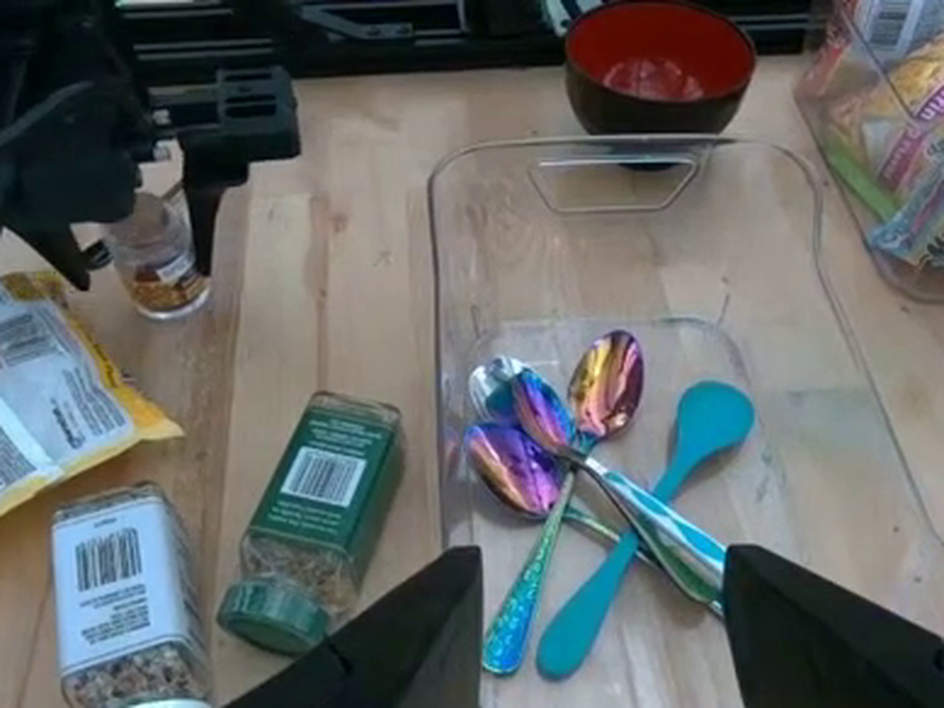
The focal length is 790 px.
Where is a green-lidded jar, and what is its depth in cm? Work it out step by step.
Location: (314, 532)
Opposite edges: (271, 647), (359, 400)
Size in the image = √((359 − 271)² + (647 − 400)²) = 262 px
True size ≈ 10.8 cm
Distance from the camera = focal length × true size ÷ size in the image = 790 × 10.8 ÷ 262 = 32.6 cm
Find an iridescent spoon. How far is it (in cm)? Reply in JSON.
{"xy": [610, 372], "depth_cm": 37.9}
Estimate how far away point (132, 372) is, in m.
0.400
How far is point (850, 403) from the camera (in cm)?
40.1
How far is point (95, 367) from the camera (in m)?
0.368
